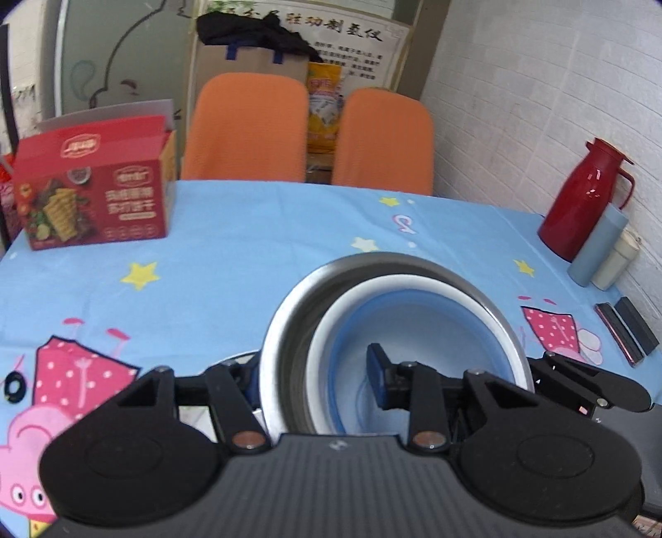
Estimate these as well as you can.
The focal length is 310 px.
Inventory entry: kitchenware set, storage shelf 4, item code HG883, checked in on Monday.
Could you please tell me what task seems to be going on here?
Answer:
The gripper seems to be handling or stacking bowls on a table.
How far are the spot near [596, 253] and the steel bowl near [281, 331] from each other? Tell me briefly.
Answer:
63.7 cm or so.
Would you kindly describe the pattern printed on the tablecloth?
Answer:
The blue tablecloth is printed with cartoon pig characters and yellow stars.
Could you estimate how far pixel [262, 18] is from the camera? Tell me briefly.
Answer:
Somewhere near 87.3 cm.
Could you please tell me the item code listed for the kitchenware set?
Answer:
The item code listed for the kitchenware set is HG883.
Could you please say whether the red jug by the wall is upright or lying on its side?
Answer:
It is upright.
